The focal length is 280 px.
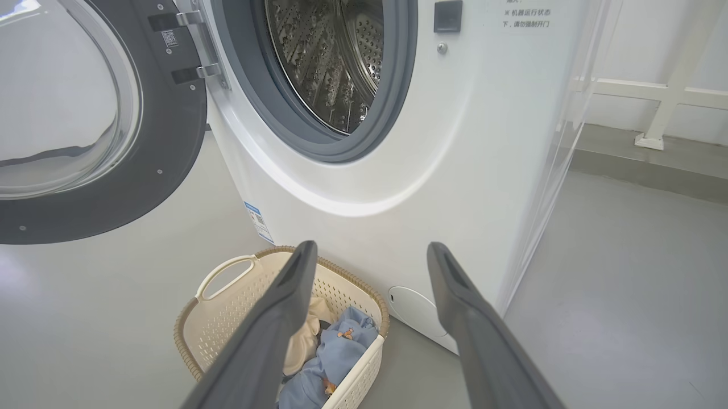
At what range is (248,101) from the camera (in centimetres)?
46.6

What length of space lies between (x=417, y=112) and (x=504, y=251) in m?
0.165

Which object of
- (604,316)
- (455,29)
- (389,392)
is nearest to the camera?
(455,29)

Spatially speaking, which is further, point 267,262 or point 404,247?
point 267,262

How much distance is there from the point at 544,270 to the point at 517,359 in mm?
640

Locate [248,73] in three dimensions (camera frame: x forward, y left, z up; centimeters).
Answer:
(43.6, 17.9, 24.2)

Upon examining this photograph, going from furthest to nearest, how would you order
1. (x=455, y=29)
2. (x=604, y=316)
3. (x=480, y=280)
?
(x=604, y=316) > (x=480, y=280) > (x=455, y=29)

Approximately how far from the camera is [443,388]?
43.3 centimetres

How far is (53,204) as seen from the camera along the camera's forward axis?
0.397 metres

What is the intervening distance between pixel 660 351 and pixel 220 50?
86.4cm

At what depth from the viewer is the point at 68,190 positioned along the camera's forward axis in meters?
0.400

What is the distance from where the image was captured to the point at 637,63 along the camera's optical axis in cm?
78.0

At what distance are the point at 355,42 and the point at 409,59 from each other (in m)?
0.517

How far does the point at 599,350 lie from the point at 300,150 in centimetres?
59.2

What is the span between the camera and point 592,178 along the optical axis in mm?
836

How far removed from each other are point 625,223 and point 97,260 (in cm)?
142.2

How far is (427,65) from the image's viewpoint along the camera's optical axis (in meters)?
0.250

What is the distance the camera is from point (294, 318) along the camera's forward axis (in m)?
0.082

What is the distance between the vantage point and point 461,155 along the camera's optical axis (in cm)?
25.4

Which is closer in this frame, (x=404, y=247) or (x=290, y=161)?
(x=404, y=247)

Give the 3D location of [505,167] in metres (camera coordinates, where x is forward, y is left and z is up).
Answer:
(0.235, -0.121, 0.051)

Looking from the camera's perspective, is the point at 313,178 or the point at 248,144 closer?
the point at 313,178

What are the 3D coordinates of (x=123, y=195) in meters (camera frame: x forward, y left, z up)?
(0.447, 0.391, 0.051)
